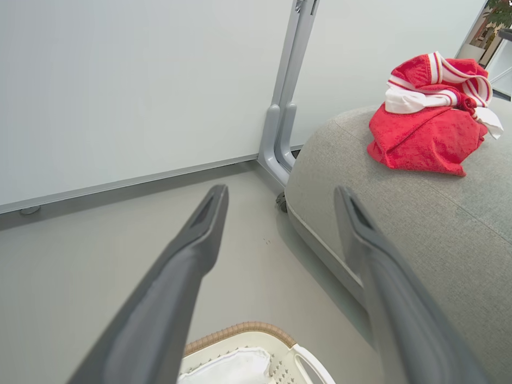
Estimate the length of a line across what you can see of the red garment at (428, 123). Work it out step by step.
Real size ≈ 17.4 cm
Opposite edges: (423, 170), (437, 53)
Apparent size = √((437 − 423)² + (170 − 53)²) = 118 px
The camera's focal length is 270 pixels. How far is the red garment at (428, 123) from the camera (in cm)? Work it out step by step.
Depth = focal length × real size / apparent size = 270 × 17.4 / 118 = 39.8 cm
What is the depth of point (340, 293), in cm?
58.1
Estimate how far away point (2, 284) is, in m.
0.435
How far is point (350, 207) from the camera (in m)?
0.089
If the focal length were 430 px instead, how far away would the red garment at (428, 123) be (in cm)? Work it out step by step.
Depth = focal length × real size / apparent size = 430 × 17.4 / 118 = 63.4 cm
